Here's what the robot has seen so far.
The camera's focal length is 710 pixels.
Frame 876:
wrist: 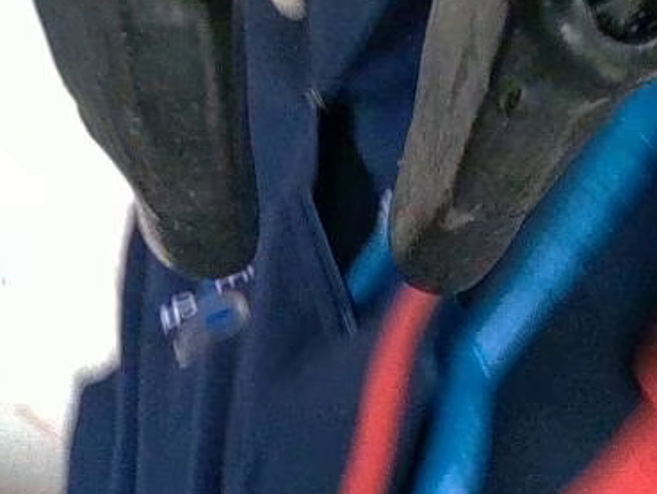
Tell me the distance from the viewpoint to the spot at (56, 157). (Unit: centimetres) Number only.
86.2

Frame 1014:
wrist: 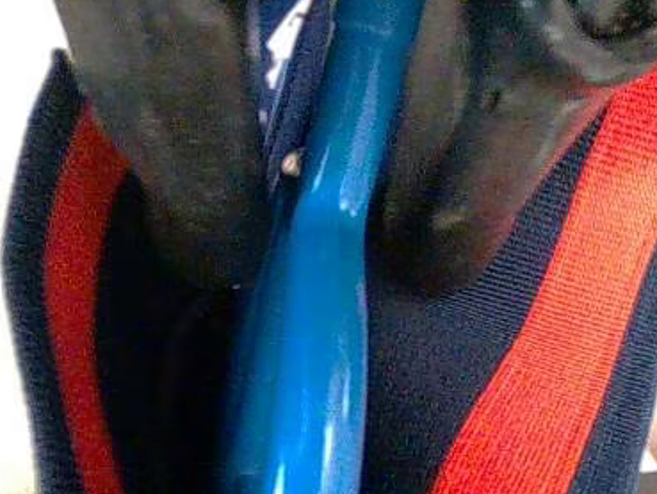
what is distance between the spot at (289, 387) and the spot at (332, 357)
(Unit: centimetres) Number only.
0.5

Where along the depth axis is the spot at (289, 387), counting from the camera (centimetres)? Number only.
6.8

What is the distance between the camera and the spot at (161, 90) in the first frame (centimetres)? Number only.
6.2

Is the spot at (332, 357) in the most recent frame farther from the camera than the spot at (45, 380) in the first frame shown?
Nope

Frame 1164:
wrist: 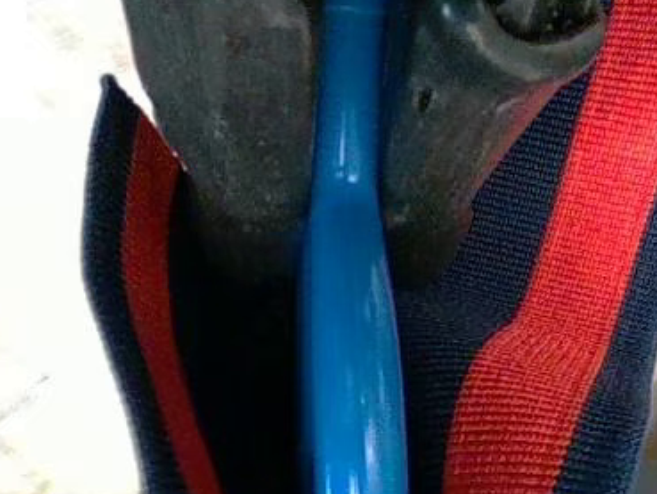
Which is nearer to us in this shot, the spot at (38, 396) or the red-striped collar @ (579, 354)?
red-striped collar @ (579, 354)

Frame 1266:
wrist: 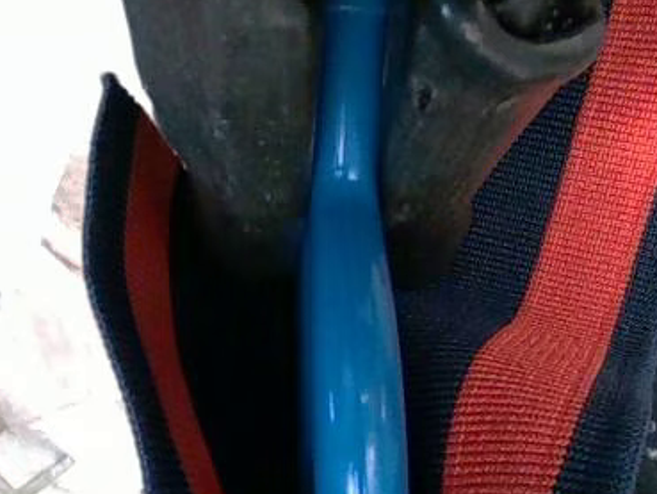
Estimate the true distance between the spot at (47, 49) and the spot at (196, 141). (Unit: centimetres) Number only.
82.5

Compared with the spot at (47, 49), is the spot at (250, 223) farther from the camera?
Nope

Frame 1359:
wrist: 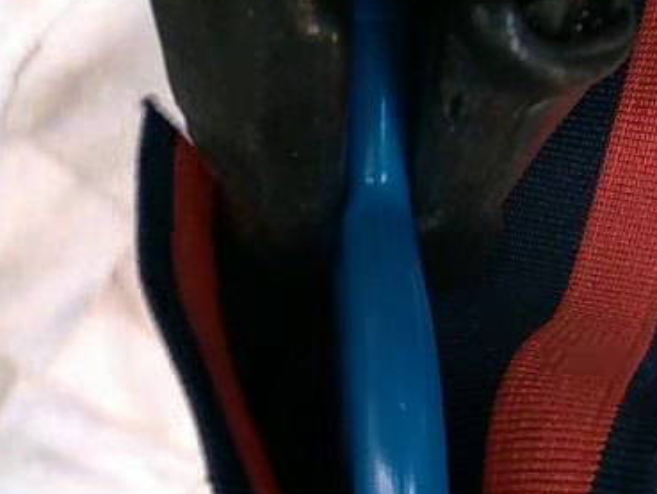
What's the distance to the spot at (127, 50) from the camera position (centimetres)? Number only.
80.2

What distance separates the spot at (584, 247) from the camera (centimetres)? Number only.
9.9

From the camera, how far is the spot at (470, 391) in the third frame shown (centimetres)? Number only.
8.5

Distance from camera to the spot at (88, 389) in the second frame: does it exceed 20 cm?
Nope

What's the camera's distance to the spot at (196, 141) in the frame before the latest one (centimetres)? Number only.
7.1

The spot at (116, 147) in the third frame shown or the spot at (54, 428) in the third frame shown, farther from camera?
spot at (54, 428) in the third frame shown

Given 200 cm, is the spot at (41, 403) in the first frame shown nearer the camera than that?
Yep

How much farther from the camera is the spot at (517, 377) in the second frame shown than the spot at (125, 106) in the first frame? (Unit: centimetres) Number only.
3.3

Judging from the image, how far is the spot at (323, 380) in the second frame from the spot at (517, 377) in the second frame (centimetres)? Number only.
3.8

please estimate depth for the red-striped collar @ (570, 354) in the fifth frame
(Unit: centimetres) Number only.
8.8

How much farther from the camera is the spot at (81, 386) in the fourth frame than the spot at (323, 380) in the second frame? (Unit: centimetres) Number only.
103.2

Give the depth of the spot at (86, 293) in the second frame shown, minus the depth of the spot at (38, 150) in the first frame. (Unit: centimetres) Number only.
-77.7

